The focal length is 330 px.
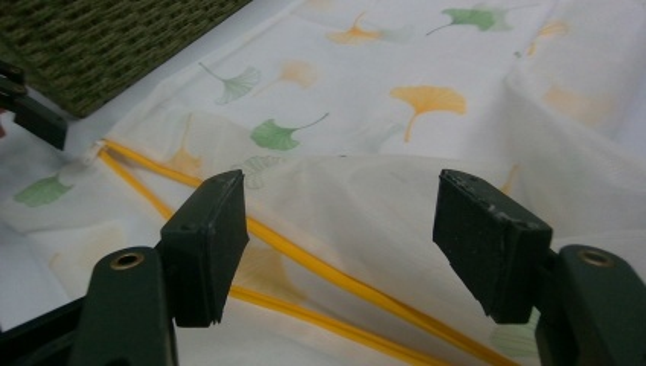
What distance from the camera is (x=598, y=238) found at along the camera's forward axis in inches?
6.31

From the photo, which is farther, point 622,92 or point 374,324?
point 622,92

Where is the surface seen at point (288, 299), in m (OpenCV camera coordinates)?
(-0.017, 0.060, 0.170)

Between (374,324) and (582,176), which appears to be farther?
(582,176)

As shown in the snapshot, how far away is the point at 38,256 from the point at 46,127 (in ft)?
0.318

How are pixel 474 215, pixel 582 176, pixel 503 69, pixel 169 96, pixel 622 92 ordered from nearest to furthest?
pixel 474 215 < pixel 582 176 < pixel 622 92 < pixel 503 69 < pixel 169 96

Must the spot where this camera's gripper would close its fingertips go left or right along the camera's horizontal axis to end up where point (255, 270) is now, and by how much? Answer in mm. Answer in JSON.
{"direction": "left", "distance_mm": 46}

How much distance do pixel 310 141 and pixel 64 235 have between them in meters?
0.186

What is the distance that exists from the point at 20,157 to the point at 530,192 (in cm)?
41.8

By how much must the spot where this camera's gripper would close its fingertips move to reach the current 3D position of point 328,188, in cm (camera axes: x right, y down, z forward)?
(-0.5, -0.3, 9.8)

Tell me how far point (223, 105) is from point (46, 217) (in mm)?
159

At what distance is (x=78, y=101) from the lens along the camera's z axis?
12.48 inches

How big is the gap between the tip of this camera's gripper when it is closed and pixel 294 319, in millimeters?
82

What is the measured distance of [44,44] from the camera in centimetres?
28.3

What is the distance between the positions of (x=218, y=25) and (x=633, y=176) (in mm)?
414

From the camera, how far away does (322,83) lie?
28.5 centimetres

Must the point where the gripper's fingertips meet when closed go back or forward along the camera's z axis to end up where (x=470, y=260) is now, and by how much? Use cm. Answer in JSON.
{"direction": "back", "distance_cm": 2.7}

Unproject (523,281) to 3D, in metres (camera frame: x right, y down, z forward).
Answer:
(0.044, 0.022, 0.072)

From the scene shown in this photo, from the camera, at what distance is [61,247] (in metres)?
0.226

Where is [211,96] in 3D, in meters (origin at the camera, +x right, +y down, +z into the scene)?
(-0.103, -0.080, 0.307)

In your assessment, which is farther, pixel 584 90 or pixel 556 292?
pixel 584 90

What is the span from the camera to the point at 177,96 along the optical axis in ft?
1.043

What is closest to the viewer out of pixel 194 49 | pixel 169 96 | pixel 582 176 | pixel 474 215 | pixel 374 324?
pixel 474 215

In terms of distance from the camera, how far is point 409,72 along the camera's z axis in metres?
0.272

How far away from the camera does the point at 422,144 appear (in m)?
0.220

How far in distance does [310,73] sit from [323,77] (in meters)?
0.015

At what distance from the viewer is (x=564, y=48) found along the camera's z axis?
25.2 cm
